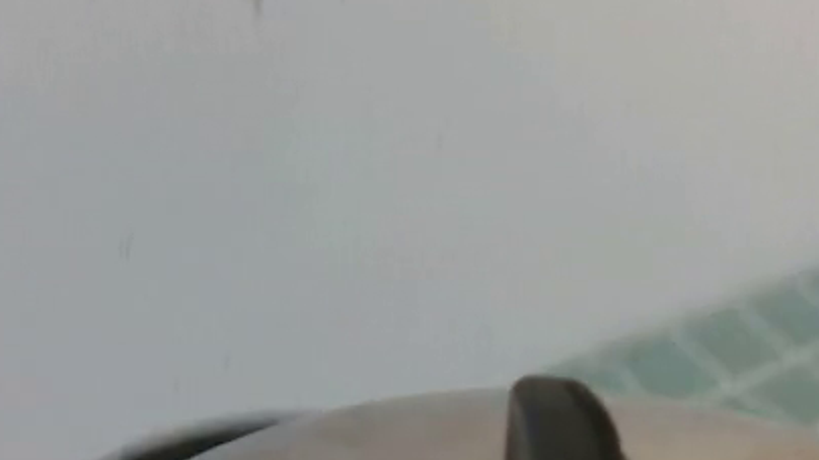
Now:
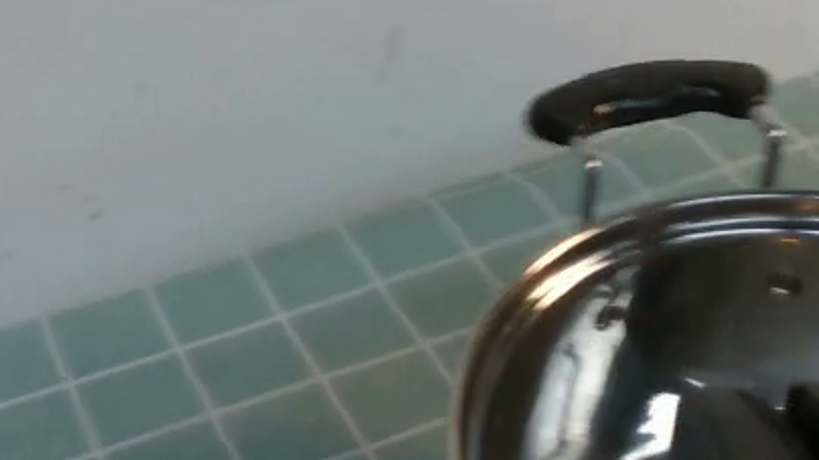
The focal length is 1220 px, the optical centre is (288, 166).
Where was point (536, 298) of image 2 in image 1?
out of view
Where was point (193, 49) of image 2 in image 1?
out of view
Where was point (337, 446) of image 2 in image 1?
out of view
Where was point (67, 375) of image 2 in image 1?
out of view
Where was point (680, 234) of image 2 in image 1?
out of view
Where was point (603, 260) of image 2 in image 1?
out of view
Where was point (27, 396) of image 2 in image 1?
out of view
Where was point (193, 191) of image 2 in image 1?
out of view
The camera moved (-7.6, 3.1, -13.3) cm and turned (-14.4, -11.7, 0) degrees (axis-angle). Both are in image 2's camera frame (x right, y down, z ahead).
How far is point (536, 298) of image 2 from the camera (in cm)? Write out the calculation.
Match in image 1: out of view, so can't triangulate
Depth: about 38.2 cm
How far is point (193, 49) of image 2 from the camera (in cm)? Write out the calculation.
Match in image 1: out of view, so can't triangulate
Depth: about 52.3 cm
